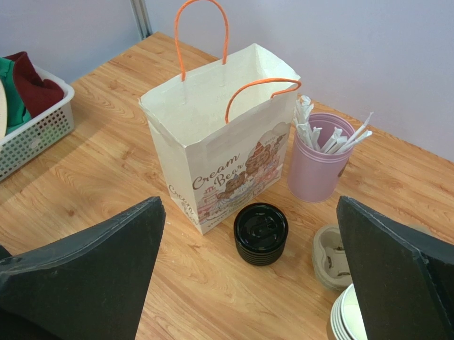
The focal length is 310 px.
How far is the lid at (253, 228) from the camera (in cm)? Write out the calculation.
Physical size ≈ 9.0 cm
Edge pixels: (233, 228), (288, 228)
Size in pixels = 288 - 233 = 55 px
Distance = focal length × physical size / size in pixels = 310 × 9.0 / 55 = 50.7 cm
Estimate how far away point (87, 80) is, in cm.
85.5
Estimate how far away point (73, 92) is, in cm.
66.5
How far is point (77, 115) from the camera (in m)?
0.769
